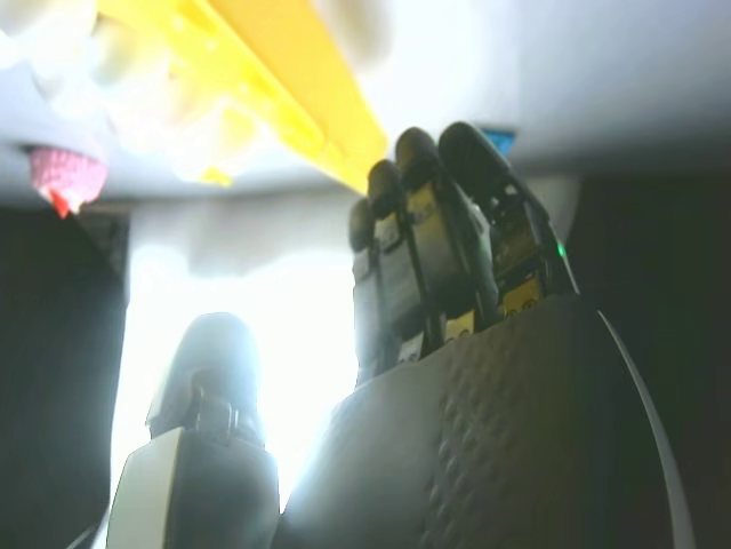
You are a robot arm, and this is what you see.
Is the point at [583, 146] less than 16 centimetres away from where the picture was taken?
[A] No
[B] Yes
A

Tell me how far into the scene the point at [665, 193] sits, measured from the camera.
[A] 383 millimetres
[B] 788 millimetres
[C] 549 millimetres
A

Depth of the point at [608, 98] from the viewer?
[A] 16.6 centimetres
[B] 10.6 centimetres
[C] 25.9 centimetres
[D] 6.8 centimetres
C

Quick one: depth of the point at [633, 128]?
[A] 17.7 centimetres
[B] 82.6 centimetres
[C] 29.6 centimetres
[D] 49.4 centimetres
C

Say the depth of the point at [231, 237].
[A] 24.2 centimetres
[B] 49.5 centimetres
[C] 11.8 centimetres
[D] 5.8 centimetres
B

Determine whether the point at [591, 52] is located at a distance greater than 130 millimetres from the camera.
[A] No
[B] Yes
B

